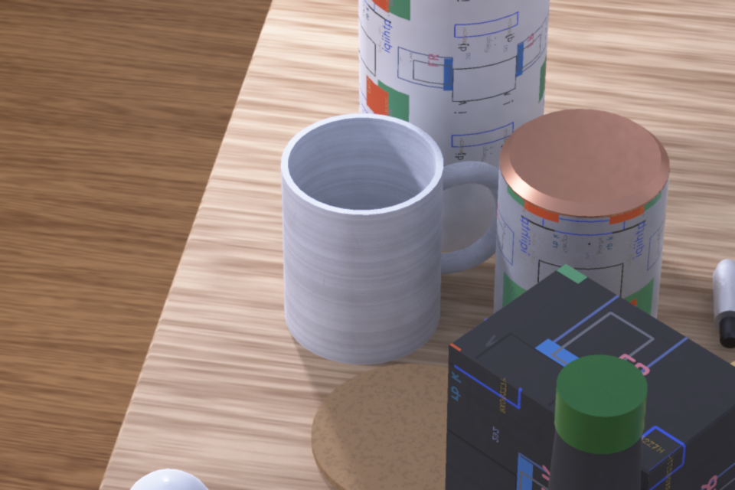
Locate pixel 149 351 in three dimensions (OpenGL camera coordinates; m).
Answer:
(-0.100, -0.049, -1.276)

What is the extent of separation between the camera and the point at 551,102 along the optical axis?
1419 mm

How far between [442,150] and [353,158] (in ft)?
0.140

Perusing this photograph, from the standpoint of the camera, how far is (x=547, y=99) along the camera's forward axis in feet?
4.661

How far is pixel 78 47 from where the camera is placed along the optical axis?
99.42 inches

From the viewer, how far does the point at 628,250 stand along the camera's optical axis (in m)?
1.202

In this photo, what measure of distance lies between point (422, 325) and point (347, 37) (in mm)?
243

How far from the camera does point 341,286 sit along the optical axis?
1.240 metres

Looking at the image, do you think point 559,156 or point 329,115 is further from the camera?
point 329,115

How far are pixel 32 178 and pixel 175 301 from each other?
1.099 meters

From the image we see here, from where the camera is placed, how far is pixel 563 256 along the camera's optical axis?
1.199 m

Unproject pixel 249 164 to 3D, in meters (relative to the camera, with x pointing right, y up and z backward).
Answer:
(-0.059, 0.040, -1.380)

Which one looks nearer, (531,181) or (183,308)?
(531,181)

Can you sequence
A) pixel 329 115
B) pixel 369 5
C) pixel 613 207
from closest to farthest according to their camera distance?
pixel 613 207, pixel 369 5, pixel 329 115

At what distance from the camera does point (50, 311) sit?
224.8 centimetres

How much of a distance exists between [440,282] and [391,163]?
5.9cm

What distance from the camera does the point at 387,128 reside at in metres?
1.266
